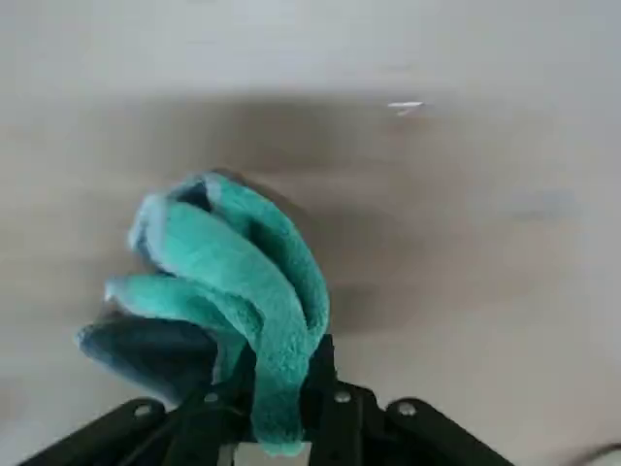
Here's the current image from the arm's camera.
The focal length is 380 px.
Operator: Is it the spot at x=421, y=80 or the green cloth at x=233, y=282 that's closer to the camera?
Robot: The green cloth at x=233, y=282.
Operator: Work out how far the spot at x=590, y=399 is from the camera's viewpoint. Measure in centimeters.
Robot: 24.9 cm.
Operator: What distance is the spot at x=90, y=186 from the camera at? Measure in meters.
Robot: 0.165 m.
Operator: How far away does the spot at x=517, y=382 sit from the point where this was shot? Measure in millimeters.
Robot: 238 mm.
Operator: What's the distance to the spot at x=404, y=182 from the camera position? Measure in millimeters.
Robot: 174 mm.
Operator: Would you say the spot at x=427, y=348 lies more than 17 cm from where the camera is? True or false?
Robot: True.
